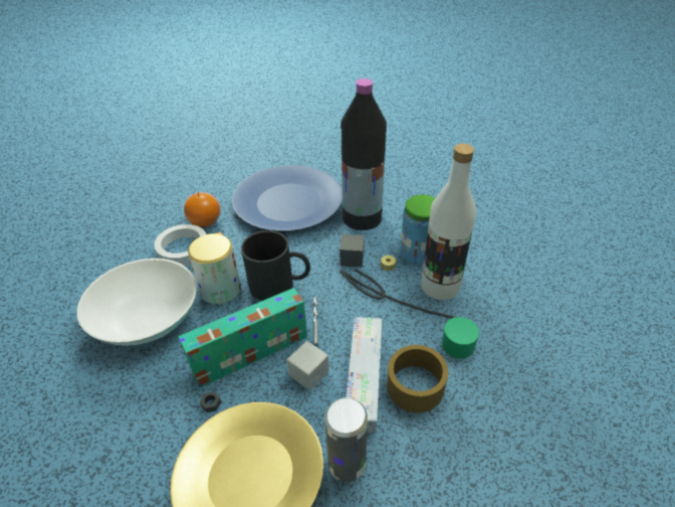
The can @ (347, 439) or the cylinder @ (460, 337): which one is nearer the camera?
The can.
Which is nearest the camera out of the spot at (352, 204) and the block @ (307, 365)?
The block @ (307, 365).
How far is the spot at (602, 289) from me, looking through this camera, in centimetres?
93.2 cm.
